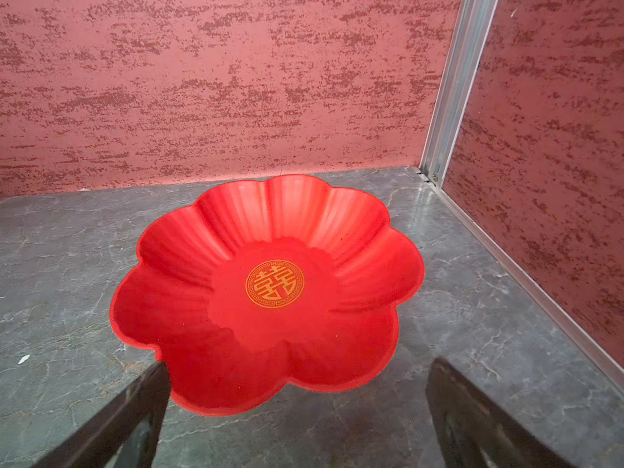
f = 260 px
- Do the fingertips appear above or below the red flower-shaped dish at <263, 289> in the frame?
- below
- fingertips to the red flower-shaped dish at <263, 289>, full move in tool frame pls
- left by 2.8 centimeters, down by 8.3 centimeters and forward by 14.8 centimeters
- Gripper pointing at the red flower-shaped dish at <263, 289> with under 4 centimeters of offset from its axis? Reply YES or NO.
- NO
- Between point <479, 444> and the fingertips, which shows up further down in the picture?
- point <479, 444>
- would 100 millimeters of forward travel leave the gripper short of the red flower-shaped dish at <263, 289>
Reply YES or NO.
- YES
